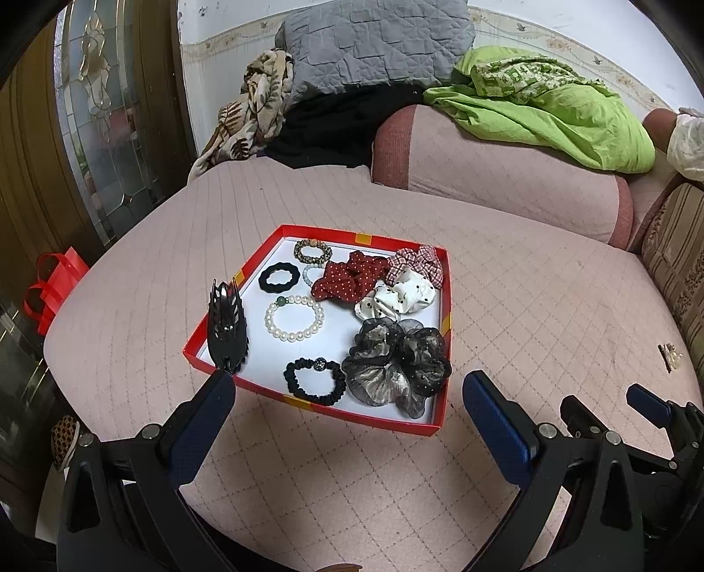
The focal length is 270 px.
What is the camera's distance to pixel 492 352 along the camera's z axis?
286 millimetres

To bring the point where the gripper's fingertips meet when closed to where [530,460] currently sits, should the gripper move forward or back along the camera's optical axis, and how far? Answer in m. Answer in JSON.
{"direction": "back", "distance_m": 0.077}

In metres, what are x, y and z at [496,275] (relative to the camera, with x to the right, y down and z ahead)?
(0.231, -0.031, 0.383)

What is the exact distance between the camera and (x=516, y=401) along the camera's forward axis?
0.236 metres

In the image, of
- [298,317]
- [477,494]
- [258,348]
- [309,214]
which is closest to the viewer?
[477,494]

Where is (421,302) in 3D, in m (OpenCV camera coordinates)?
(0.075, 0.009, 0.277)

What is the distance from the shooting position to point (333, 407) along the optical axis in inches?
8.63

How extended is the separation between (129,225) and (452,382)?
112.7 centimetres

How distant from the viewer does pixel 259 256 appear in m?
0.371

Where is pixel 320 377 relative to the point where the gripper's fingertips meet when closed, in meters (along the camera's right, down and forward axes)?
(-0.028, 0.046, 0.125)

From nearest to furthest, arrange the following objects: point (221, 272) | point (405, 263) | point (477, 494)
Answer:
point (477, 494) → point (405, 263) → point (221, 272)

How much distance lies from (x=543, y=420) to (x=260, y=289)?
0.380 meters

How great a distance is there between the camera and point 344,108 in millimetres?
615

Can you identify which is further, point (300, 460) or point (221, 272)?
point (221, 272)

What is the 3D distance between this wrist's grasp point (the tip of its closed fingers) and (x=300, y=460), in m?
0.137

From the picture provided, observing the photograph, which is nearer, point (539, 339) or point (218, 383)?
point (218, 383)

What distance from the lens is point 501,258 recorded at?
0.411 meters

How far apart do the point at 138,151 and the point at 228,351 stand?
1.053 meters

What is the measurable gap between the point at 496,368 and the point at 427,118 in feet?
1.969

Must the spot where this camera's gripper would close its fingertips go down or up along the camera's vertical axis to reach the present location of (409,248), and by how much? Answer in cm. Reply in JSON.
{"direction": "up", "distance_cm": 9.7}

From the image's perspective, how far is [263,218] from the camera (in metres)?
0.495

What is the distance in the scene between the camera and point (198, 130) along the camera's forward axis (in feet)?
2.960

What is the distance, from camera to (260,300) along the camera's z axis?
12.94 inches

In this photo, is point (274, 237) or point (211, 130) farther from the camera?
point (211, 130)

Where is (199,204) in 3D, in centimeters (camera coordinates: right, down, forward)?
(-36.5, -21.9, 56.0)

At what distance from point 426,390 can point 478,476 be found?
0.100 m

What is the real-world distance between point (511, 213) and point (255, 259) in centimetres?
59.9
